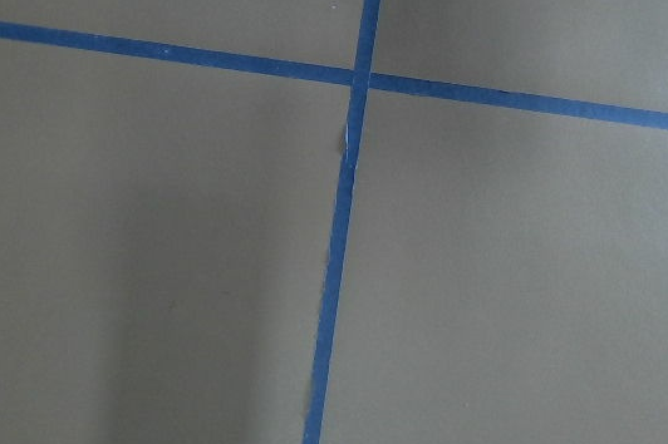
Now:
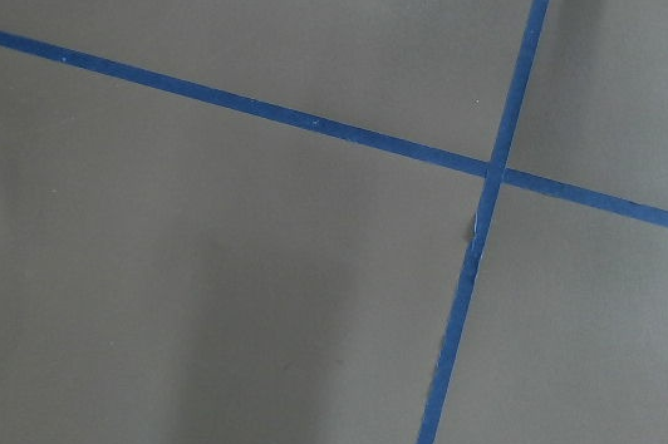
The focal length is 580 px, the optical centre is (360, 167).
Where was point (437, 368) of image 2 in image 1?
[325, 284]
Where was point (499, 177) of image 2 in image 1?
[365, 83]
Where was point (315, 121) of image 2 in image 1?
[166, 49]
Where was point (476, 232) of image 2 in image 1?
[348, 143]
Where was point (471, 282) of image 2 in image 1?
[349, 194]
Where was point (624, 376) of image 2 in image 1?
[512, 265]
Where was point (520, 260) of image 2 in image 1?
[396, 164]
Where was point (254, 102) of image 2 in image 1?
[98, 37]
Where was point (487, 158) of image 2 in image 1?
[351, 65]
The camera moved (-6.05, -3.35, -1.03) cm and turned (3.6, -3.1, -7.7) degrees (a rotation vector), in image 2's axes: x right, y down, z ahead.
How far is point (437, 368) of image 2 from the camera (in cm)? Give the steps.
Match in image 1: (325, 284)
Lens distortion: small
Without the rotation = (325, 284) rotated by (-3.6, 3.1, 7.7) degrees = (338, 318)
Disparity in x = 338 - 437 = -99 px
Pixels from centre = 338 - 360 = -22 px
Depth = (focal length · move right - pixels from centre · move ahead) / disparity = (580 · (-6.05) - (-22) · (-1.03)) / (-99) = (-3509 - 22.66) / (-99) = -3531.66 / (-99) = 35.7 cm
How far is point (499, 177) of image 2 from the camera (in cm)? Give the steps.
Match in image 1: (365, 83)
Lens distortion: small
Without the rotation = (365, 83) rotated by (-3.6, 3.1, 7.7) degrees = (405, 123)
Disparity in x = 405 - 499 = -94 px
Pixels from centre = 405 - 360 = 45 px
Depth = (focal length · move right - pixels from centre · move ahead) / disparity = (580 · (-6.05) - 45 · (-1.03)) / (-94) = (-3509 - (-46.35)) / (-94) = -3462.65 / (-94) = 36.8 cm
